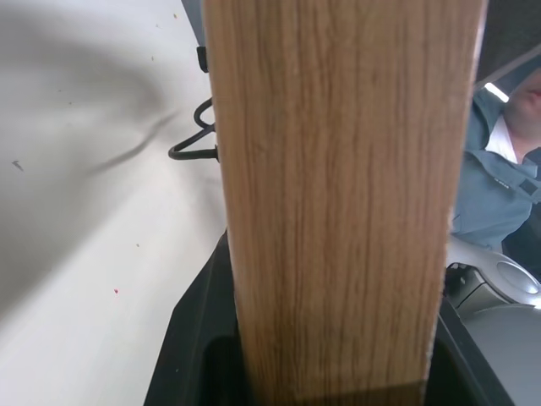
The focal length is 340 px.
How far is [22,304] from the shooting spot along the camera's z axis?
0.14m

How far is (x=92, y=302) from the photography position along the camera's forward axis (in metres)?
0.18

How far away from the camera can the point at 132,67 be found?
11.52 inches

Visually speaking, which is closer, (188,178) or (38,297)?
(38,297)

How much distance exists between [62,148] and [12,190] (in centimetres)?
4.5

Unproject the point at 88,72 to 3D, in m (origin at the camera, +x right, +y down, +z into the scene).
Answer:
(-0.131, -0.095, 0.237)

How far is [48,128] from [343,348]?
205 mm

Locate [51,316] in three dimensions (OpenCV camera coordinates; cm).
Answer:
(-10.3, 5.3, 15.5)

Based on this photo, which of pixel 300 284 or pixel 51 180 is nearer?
pixel 300 284

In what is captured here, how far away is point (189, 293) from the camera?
0.223ft

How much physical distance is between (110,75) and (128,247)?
0.14 m

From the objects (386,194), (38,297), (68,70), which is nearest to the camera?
(386,194)

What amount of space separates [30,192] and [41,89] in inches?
2.74

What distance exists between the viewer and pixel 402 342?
5.5 cm

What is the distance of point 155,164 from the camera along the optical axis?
27.8cm

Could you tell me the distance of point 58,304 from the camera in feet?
0.53

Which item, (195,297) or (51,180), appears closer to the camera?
(195,297)

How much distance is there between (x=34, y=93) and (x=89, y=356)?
0.15 metres

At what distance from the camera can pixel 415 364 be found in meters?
0.06

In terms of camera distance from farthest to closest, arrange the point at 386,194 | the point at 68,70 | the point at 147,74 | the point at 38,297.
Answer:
the point at 147,74 > the point at 68,70 > the point at 38,297 > the point at 386,194

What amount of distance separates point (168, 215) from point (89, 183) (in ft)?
0.24

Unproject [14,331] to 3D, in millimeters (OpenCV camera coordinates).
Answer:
(-108, 54, 138)

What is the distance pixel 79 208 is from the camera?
19.0 centimetres
